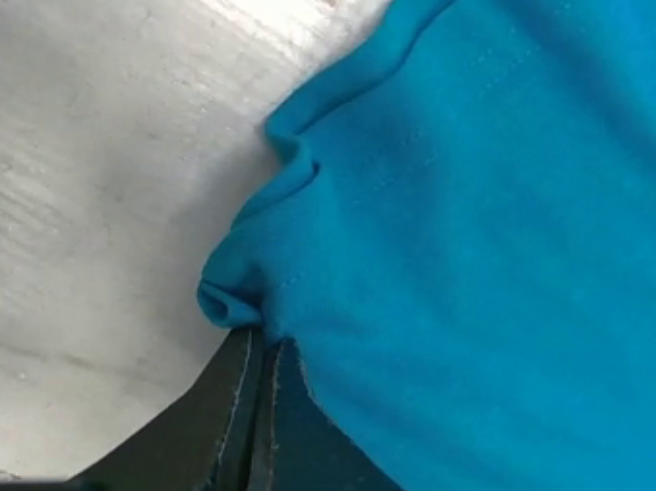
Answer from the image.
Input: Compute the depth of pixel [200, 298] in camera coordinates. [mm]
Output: The camera is 167 mm from pixel [200, 298].
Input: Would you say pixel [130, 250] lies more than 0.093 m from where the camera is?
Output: Yes
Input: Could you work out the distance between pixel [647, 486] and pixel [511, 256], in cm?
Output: Best guess: 8.6 cm.
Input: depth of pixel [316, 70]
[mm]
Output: It's roughly 163 mm from the lens.
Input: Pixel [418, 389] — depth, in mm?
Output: 186 mm or so.
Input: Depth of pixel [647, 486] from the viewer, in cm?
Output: It's about 21.6 cm away.
